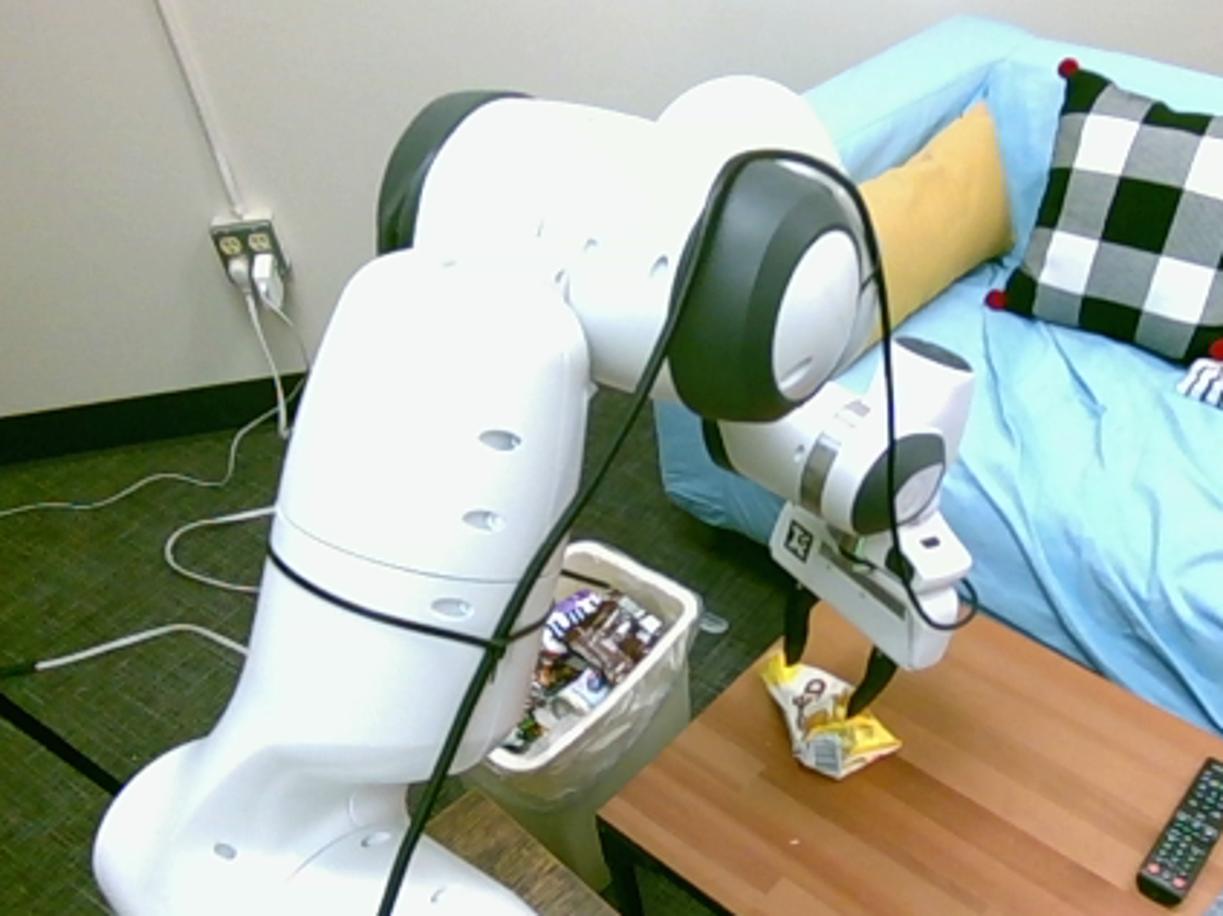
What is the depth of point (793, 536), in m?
1.04
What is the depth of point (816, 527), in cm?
100.9
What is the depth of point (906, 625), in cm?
95.1
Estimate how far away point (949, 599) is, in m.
0.94
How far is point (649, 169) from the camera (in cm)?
43.6
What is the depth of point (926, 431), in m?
0.84
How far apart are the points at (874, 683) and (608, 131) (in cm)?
63.7
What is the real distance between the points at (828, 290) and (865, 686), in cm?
61.0
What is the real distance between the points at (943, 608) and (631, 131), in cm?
55.7
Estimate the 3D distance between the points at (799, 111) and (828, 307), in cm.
14.1
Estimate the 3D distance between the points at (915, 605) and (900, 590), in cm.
1.8
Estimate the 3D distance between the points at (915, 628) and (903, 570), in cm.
5.2
